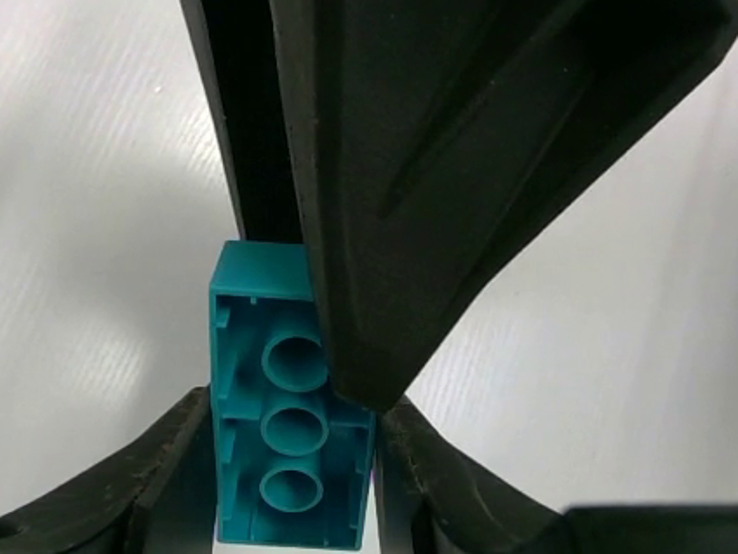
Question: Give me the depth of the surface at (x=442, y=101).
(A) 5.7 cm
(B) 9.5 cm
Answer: (B)

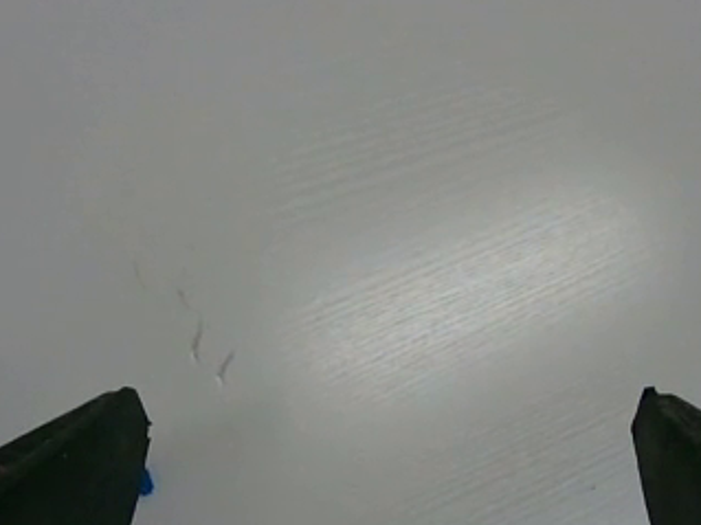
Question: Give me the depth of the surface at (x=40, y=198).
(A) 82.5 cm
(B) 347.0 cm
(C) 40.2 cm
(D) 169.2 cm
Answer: (C)

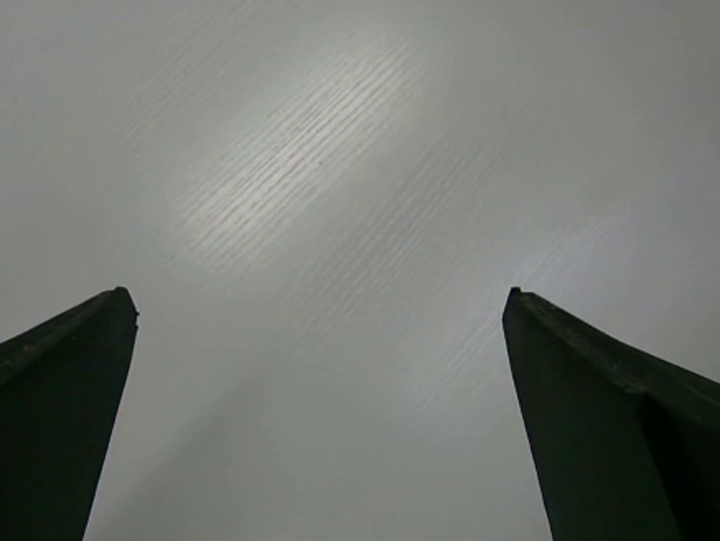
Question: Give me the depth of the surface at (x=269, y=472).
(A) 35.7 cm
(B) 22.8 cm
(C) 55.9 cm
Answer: (A)

